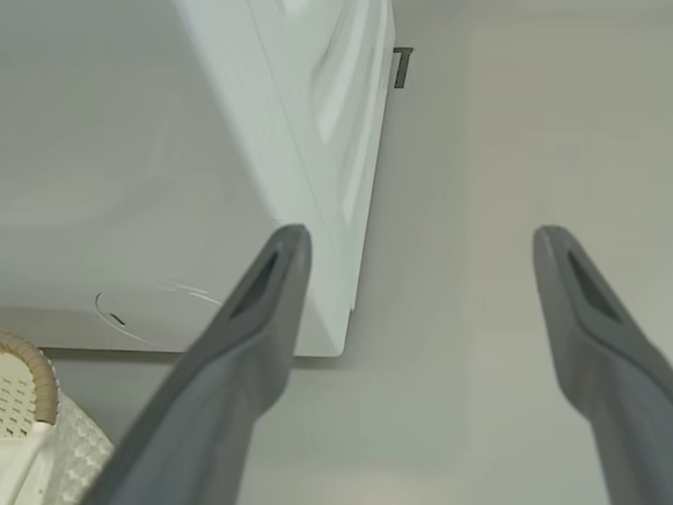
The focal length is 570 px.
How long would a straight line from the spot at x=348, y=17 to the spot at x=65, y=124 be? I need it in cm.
24.4 cm.

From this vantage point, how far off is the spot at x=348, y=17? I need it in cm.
41.9 cm.

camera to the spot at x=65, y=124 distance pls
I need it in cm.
25.0 cm.

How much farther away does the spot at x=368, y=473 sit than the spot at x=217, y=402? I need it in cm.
33.2 cm.

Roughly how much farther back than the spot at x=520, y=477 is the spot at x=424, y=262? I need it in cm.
10.9 cm.

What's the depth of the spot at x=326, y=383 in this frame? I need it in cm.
44.4 cm.

